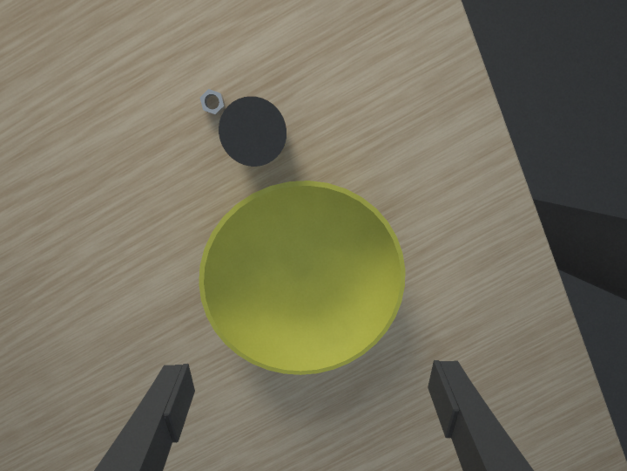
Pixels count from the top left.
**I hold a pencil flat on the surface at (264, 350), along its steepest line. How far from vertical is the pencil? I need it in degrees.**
35 degrees

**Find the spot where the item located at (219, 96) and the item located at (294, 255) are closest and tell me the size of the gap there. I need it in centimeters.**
5.6 cm

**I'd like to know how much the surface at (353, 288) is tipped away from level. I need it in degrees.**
23 degrees

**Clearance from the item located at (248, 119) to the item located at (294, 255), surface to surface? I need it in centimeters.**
1.3 cm

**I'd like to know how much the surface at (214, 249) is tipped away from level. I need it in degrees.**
61 degrees

